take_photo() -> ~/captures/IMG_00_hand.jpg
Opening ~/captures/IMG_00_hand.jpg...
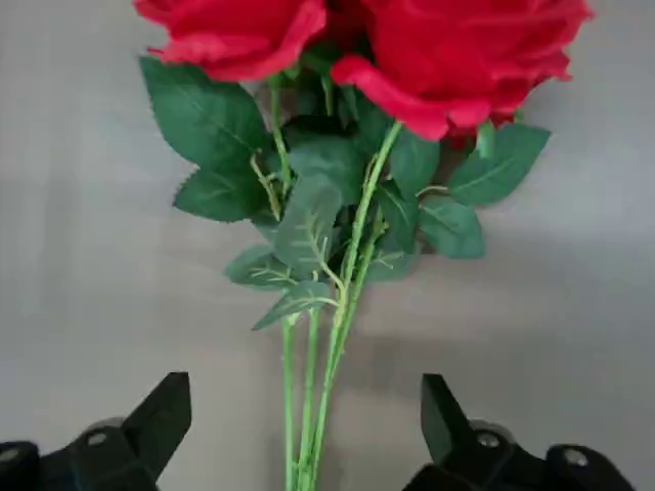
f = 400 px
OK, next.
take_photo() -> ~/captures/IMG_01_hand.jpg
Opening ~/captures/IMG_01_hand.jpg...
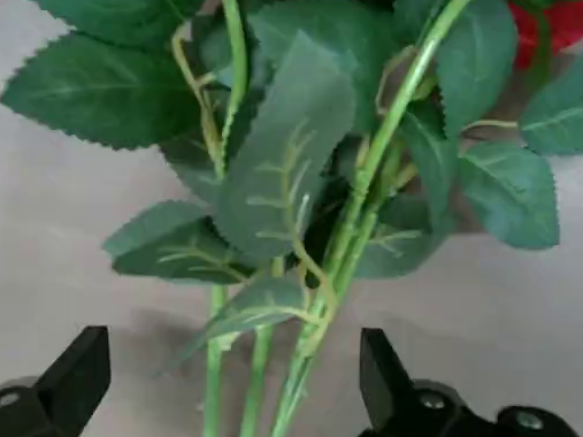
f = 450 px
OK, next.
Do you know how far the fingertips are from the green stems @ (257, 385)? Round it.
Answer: 3 cm
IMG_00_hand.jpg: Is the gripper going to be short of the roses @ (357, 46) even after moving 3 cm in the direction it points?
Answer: No
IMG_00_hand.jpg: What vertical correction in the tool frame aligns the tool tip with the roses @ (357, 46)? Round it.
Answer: Up: 13 cm
